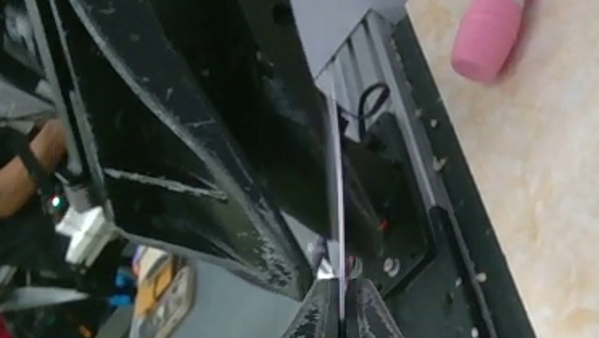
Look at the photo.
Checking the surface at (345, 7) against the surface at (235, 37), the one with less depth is the surface at (235, 37).
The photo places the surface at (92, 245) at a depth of 149 cm.
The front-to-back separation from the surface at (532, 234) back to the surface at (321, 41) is 42 cm.
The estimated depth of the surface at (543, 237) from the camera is 41 cm.
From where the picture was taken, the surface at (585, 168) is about 41 cm away.
